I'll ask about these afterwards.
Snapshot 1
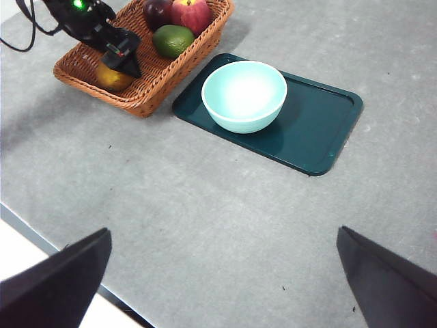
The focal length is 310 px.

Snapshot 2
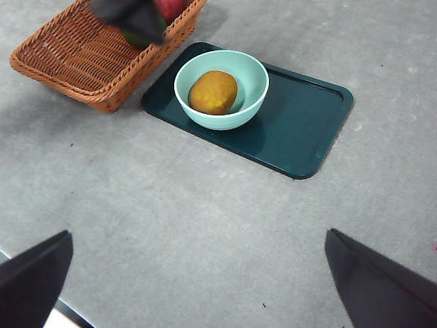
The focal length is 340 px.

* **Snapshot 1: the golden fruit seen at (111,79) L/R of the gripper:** left
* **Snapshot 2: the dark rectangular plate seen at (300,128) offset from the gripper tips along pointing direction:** 331 mm
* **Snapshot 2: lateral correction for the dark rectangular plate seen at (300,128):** 132 mm right
